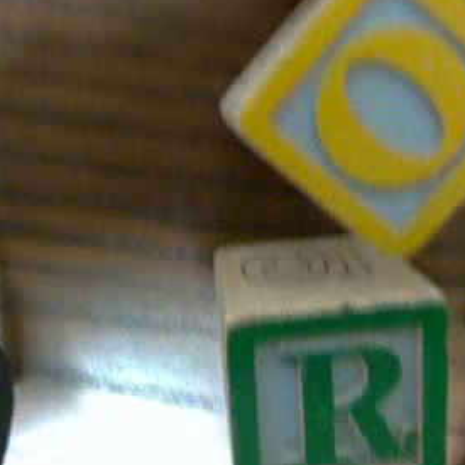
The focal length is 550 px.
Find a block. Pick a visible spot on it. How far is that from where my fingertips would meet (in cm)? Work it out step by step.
Where the fingertips would meet: at (233, 385), depth ~ 9.5 cm
Block: at (332, 310), depth ~ 7.1 cm
Forward = object depth - fingertip depth = 7.1 - 9.5 = -2.4 cm
Right of the fingertips ~ 1.3 cm
Down from the fingertips ~ -1.8 cm
Straight-line distance = sqrt(forward**2 + right**2 + down**2) = sqrt((-2.4)**2 + 1.3**2 + (-1.8)**2) = 3.3 cm
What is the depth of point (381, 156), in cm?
6.8
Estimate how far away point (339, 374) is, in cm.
7.2
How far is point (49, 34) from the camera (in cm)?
9.1
